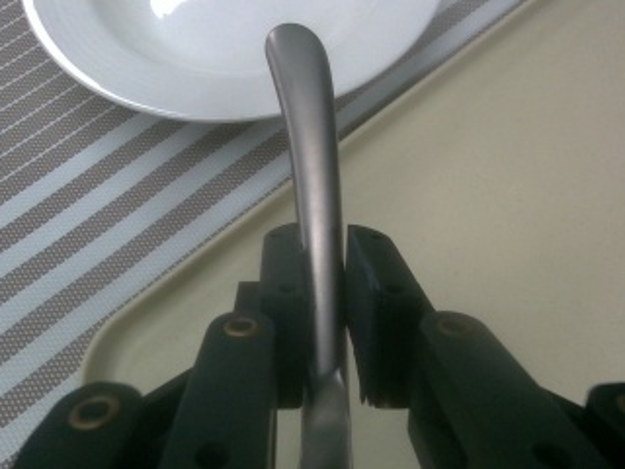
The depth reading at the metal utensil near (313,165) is 9.4 cm.
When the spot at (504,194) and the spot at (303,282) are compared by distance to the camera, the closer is the spot at (303,282).
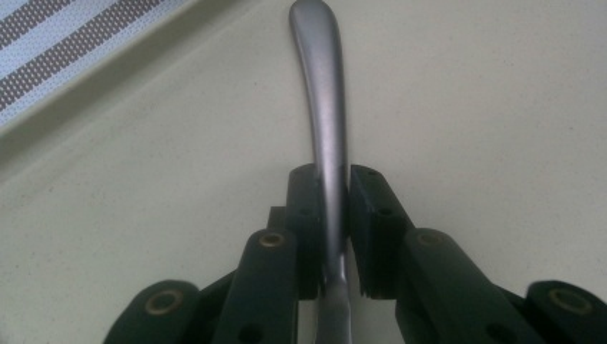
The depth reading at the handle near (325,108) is 10.1 cm.
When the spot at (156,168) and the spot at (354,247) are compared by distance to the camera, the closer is the spot at (354,247).
